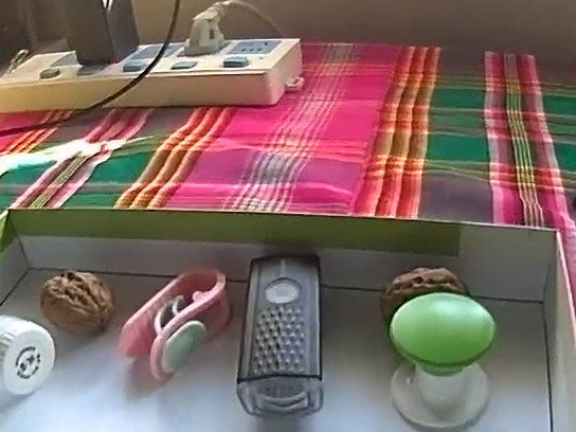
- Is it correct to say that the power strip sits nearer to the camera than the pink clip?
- no
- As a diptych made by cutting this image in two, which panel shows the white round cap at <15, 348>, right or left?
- left
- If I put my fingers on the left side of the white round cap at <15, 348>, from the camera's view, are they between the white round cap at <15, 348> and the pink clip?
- no
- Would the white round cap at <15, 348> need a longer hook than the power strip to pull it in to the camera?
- no
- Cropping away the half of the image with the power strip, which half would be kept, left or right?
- right
